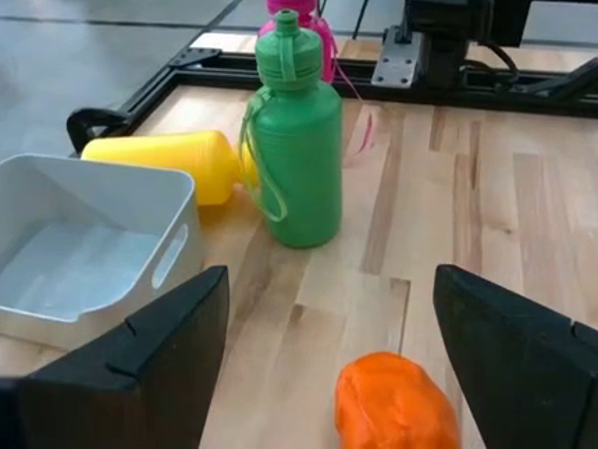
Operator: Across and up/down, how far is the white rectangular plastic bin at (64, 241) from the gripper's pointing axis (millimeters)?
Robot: Move 229 mm left and 124 mm down.
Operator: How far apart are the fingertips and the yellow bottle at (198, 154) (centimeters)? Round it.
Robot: My estimate: 33 cm.
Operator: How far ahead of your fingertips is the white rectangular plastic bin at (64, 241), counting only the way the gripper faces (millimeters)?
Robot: Around 291 mm forward.
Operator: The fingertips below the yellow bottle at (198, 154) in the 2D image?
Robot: Yes.
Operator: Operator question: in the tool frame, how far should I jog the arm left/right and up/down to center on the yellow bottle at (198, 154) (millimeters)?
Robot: Move the gripper 99 mm left and 45 mm down.
